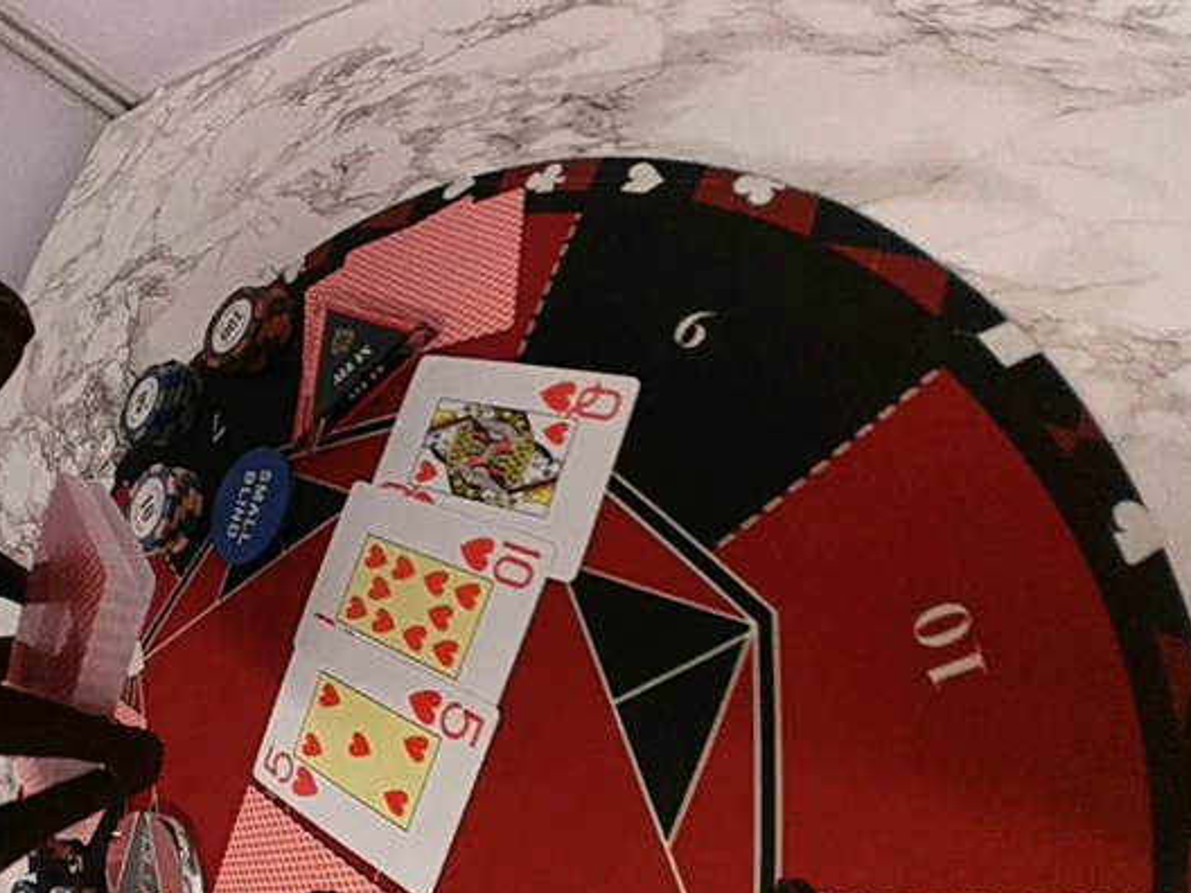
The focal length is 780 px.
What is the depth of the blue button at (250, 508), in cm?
30.6
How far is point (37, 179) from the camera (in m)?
0.58
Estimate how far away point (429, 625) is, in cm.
23.6
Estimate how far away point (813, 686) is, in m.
0.18
